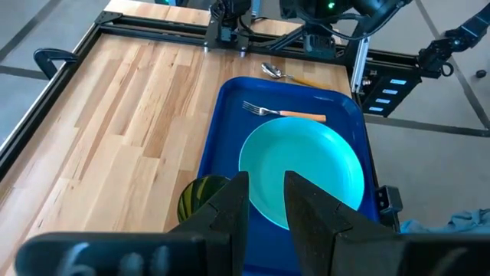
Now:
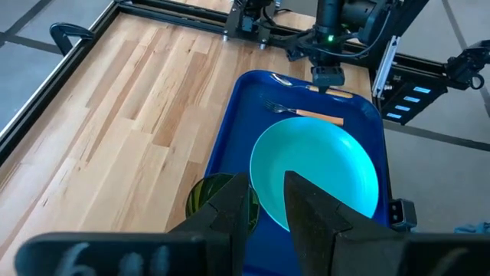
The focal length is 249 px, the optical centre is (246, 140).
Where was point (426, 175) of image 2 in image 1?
[416, 165]
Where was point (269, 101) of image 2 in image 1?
[253, 105]
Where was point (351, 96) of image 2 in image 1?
[331, 93]
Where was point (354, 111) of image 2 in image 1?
[335, 107]
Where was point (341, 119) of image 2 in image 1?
[324, 116]
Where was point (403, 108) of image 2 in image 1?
[384, 101]
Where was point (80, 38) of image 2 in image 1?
[64, 61]
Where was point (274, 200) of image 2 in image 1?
[266, 200]
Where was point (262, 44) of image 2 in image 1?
[242, 51]
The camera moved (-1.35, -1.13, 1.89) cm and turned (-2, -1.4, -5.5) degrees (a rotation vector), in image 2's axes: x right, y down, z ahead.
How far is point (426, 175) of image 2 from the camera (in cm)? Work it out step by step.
Same point in image 1: (416, 165)
Lens distortion: small
With the camera's turn undone = (416, 165) rotated by (2, 1.4, 5.5) degrees = (422, 173)
Parallax in x = 422 - 426 = -4 px, too small to triangulate
Depth by eye ≈ 166.4 cm
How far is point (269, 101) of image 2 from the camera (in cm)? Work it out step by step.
Same point in image 1: (253, 105)
Lens distortion: small
With the camera's turn undone = (253, 105) rotated by (2, 1.4, 5.5) degrees = (263, 97)
Parallax in x = 263 - 269 = -6 px, too small to triangulate
Depth by eye ≈ 60.2 cm
